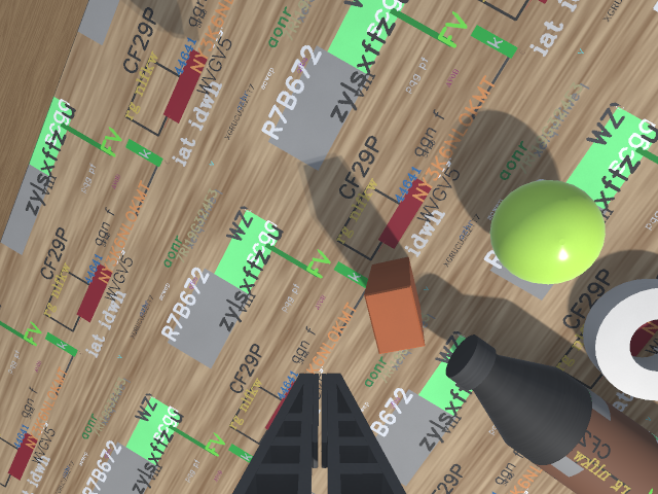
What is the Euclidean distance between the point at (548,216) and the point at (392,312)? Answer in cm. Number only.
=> 9.0
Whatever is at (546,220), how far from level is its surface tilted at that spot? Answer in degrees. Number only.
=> 25
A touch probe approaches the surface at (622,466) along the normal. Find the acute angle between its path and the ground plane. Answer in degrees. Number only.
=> 72
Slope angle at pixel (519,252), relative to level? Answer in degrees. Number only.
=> 43
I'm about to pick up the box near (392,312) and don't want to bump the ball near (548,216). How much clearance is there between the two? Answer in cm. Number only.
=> 4.7
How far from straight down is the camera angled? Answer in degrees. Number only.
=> 14
